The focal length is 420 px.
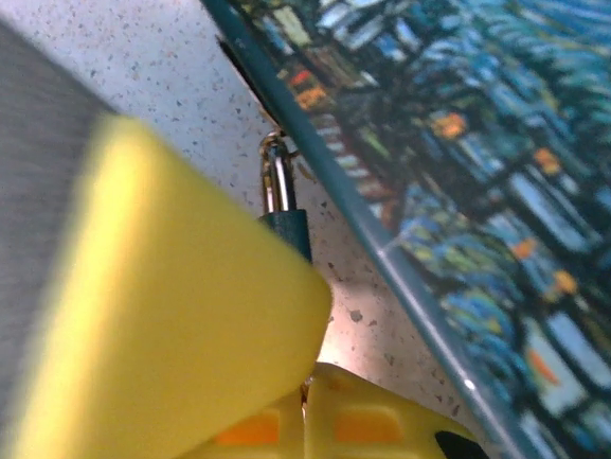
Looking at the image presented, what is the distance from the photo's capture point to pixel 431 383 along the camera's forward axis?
0.358ft

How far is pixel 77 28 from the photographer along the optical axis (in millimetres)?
220

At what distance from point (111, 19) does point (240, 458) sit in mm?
227

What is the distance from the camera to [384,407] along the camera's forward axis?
71mm

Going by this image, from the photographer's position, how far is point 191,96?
0.173 metres

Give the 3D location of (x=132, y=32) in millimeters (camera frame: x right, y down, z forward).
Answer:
(-85, -97, 201)

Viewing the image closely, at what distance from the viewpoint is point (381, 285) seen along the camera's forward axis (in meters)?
0.121

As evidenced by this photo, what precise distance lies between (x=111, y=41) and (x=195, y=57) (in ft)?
0.193

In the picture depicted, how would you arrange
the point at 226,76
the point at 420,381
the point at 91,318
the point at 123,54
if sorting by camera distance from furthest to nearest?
the point at 123,54
the point at 226,76
the point at 420,381
the point at 91,318

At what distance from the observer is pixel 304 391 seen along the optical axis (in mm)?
77

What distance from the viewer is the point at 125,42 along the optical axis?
20.1 cm

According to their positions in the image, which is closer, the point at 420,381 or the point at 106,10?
the point at 420,381

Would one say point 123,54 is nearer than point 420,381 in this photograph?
No

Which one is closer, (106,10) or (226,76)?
(226,76)

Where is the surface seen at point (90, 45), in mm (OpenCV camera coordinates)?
(-111, -95, 211)

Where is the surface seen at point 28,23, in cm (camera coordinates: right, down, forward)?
(-16.4, -12.2, 24.1)

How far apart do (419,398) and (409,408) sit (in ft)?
0.141

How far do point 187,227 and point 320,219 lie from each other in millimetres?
102

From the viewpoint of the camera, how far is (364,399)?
74 mm

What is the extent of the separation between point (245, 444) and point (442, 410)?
65 mm

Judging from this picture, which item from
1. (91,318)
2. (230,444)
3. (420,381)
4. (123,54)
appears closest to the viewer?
(91,318)

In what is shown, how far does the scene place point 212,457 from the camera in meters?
0.058
